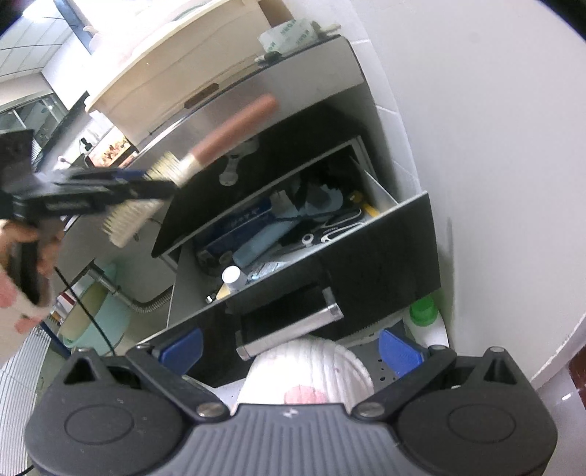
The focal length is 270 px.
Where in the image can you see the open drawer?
x=388, y=234
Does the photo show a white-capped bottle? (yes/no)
Yes
